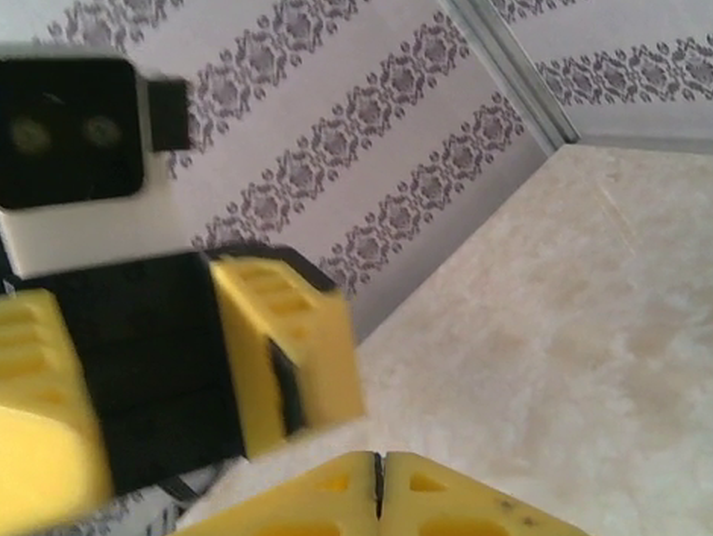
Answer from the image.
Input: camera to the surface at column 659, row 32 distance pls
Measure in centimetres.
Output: 54.9
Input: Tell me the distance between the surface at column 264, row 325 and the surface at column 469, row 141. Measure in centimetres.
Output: 71.6
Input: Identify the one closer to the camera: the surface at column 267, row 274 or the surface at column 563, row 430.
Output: surface at column 267, row 274
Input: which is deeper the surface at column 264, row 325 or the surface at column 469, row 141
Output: surface at column 469, row 141
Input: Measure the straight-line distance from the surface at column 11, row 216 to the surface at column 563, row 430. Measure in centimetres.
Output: 39.9
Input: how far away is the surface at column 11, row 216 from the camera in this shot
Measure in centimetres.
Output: 16.8
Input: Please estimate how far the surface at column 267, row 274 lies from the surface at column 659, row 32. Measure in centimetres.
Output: 54.2
